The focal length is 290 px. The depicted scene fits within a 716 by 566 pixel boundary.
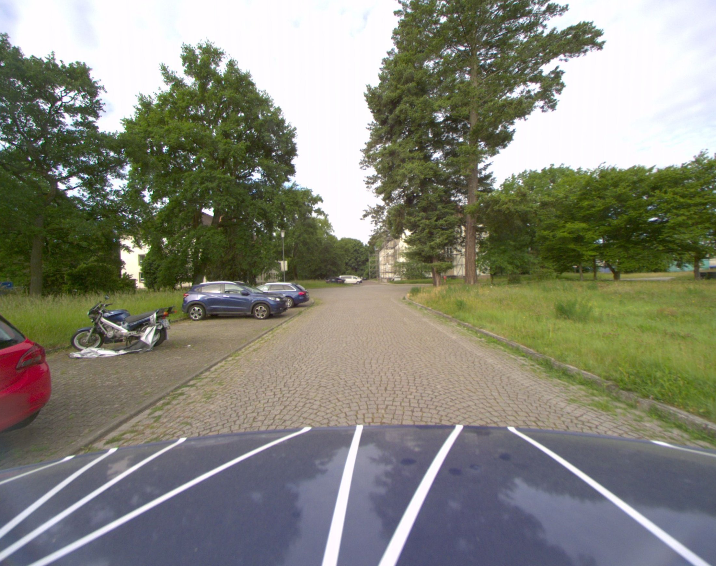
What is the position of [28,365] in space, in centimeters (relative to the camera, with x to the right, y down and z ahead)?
(-354, 88, 321)

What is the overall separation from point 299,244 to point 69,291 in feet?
139

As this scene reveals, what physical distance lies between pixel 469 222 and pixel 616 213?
15207mm

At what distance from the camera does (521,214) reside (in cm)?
1899

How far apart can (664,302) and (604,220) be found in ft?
74.8

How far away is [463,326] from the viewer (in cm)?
935

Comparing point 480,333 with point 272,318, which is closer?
point 480,333

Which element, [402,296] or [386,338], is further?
[402,296]

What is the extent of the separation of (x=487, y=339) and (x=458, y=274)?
54308mm

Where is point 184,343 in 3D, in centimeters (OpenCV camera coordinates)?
(-492, 172, 845)

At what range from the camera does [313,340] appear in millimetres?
7992

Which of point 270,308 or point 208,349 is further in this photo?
point 270,308

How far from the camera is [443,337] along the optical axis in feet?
26.8

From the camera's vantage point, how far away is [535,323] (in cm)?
755

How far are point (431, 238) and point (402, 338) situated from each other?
1743cm

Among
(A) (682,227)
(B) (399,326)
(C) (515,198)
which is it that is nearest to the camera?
(B) (399,326)

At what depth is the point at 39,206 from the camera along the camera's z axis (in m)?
20.5

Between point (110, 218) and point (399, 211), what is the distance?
2345 cm

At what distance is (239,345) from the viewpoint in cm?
801

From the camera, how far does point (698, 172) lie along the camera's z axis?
2257 centimetres

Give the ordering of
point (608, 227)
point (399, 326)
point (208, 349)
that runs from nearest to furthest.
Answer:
point (208, 349)
point (399, 326)
point (608, 227)

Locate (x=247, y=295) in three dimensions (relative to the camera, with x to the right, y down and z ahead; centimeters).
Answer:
(-450, 49, 1205)

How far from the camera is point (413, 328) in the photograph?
953 centimetres
